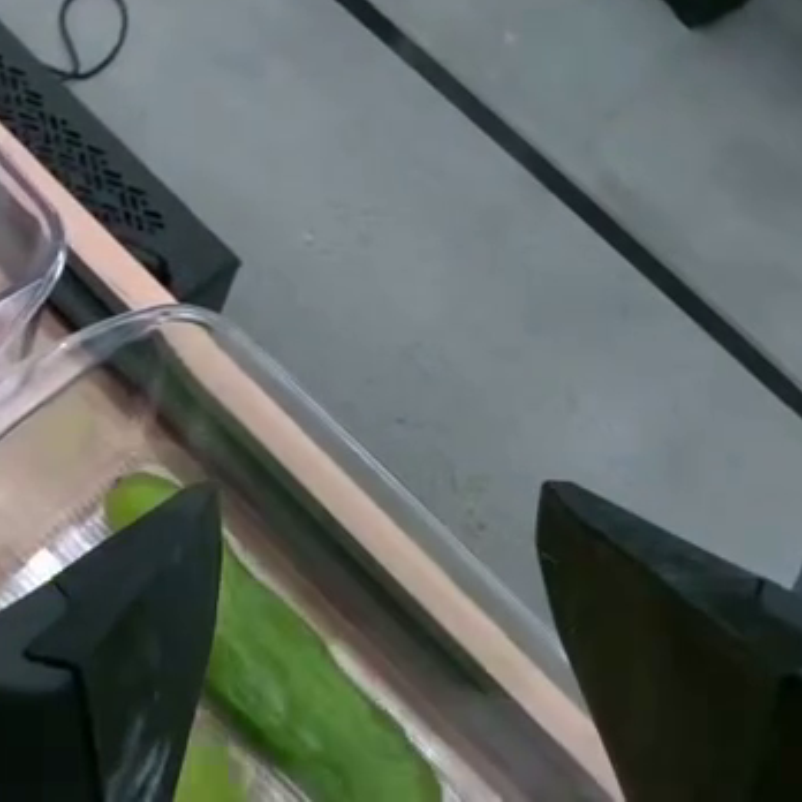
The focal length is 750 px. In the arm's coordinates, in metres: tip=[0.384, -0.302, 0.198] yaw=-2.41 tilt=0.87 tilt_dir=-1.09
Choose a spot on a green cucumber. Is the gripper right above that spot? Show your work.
Green cucumber: pixel (280, 687)
Where the gripper would land: (187, 673)
Offset right in the image ~ 0.026 m
Offset up in the image ~ -0.007 m
Image right, in the arm's axes = (cos(yaw), sin(yaw)) = (cos(-2.41), sin(-2.41)) = (-0.744, -0.668)
Image up, in the arm's axes = (-sin(yaw), cos(yaw)) = (0.668, -0.744)
Move = offset right * image right + offset up * image up = 0.026 * (-0.744, -0.668) + (-0.007) * (0.668, -0.744) = (-0.024, -0.012) m
Target = tip + move = (0.384, -0.302) + (-0.024, -0.012) = (0.360, -0.314) m
Distance to move = sqrt((-0.024)**2 + (-0.012)**2) = 0.027 m
Lined up (within 0.02 m)? 0.027 >= 0.02, so no
